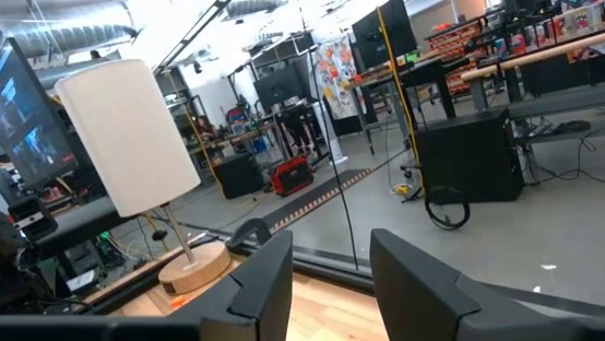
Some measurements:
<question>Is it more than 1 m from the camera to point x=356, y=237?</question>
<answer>yes</answer>
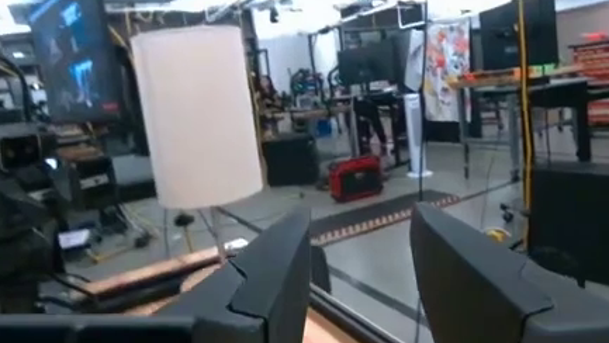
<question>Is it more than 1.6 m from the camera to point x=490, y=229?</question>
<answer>yes</answer>
